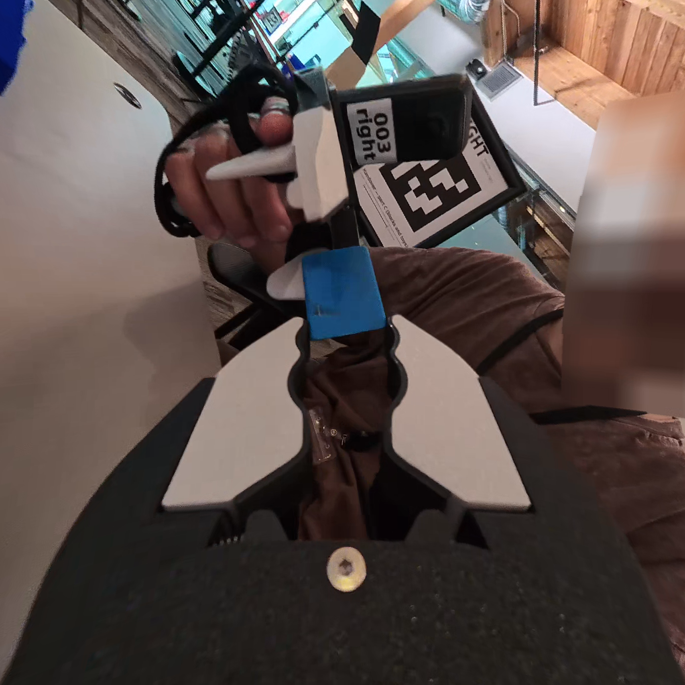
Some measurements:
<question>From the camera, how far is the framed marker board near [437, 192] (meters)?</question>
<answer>0.653</answer>
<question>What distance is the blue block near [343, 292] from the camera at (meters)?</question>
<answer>0.131</answer>
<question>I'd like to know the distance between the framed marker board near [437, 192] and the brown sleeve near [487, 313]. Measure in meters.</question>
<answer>0.346</answer>
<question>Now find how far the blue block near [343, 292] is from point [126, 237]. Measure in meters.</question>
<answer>0.275</answer>
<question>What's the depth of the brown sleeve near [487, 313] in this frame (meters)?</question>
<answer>0.431</answer>
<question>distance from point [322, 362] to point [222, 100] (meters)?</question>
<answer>0.372</answer>
